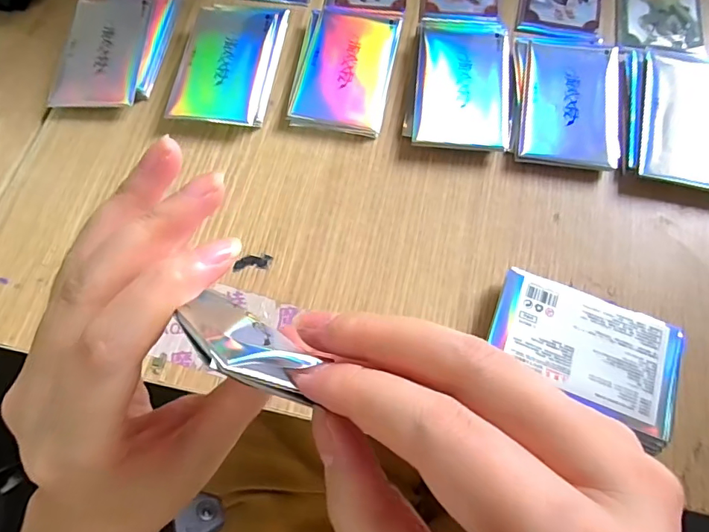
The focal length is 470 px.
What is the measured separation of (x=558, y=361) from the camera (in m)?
0.244

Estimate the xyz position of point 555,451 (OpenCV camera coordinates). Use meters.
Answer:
(0.045, 0.041, 0.106)

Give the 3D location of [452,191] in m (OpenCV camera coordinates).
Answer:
(0.061, -0.047, 0.294)

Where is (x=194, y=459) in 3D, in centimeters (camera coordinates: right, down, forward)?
(-5.7, 6.9, 17.3)

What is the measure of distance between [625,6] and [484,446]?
1.234 feet

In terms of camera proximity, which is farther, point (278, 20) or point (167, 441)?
point (278, 20)

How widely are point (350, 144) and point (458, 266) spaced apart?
0.107 m

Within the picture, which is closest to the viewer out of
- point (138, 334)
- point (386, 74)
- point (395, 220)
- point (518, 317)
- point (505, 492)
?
point (505, 492)

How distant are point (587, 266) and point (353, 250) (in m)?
0.138

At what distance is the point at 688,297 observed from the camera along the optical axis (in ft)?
0.872

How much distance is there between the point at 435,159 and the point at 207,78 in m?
0.164

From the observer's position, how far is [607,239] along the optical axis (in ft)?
0.917

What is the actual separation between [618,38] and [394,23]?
0.163m

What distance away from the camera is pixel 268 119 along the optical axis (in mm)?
318

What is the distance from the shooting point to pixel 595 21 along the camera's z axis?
334mm

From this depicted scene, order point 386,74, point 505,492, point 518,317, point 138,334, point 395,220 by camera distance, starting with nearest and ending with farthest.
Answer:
1. point 505,492
2. point 138,334
3. point 518,317
4. point 395,220
5. point 386,74

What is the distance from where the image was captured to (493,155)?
0.302 meters

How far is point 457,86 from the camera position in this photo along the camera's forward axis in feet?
1.001

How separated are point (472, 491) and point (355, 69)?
28.7cm

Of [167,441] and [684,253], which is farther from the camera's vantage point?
[684,253]

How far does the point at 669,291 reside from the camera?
26.7cm

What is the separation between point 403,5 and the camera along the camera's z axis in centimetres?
34.8

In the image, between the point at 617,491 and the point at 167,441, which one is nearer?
the point at 617,491
